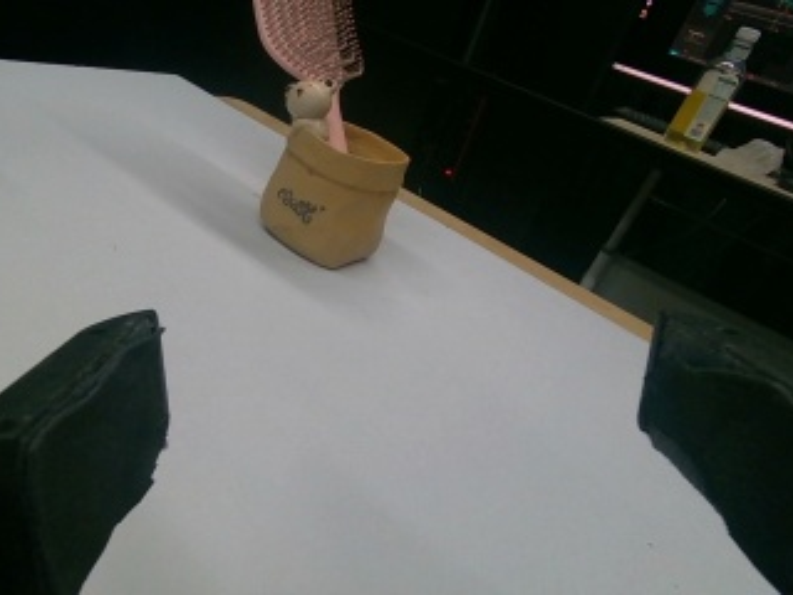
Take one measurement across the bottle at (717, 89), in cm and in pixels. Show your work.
Real span ≈ 8.2 cm
Edge pixels: (699, 77), (732, 99)
Apparent span = √((732 − 699)² + (99 − 77)²) = 40 px
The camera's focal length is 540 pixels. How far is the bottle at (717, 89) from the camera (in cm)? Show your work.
Depth = focal length × real span ÷ apparent span = 540 × 8.2 ÷ 40 = 110.7 cm
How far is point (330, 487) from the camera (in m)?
0.203
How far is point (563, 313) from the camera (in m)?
0.410
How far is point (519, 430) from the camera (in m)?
0.269
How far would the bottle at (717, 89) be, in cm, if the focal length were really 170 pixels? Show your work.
Depth = focal length × real span ÷ apparent span = 170 × 8.2 ÷ 40 = 34.8 cm
